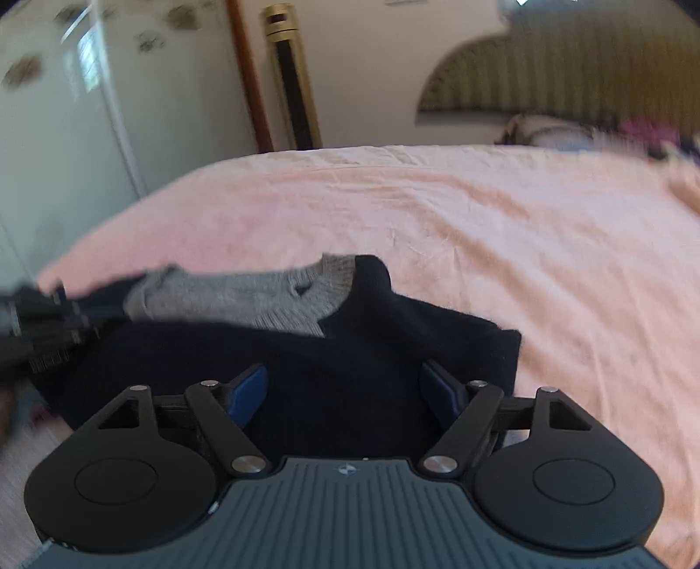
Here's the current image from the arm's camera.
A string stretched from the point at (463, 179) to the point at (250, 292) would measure 10.9 inches.
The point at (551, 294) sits 7.1 inches from the camera.
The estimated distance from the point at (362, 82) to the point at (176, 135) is 30.8 inches.
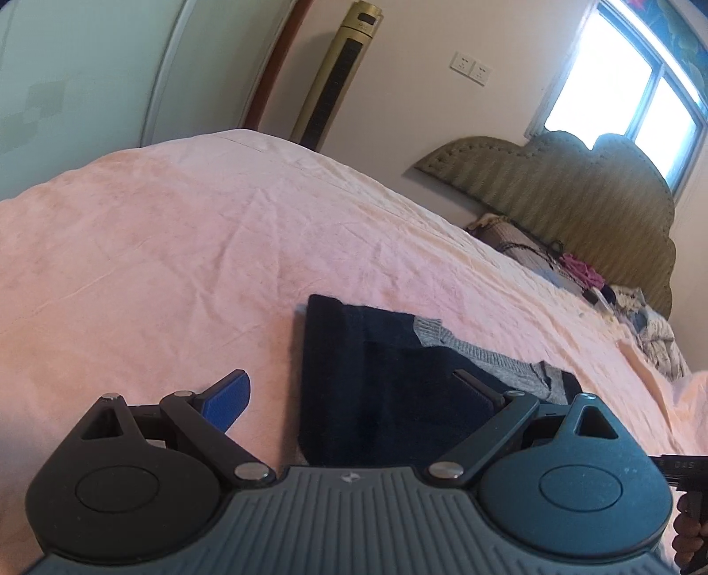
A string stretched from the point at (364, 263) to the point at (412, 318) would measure 3.2 inches.
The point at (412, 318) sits 11.6 inches from the camera.
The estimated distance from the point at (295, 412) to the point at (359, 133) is 54.4 inches.
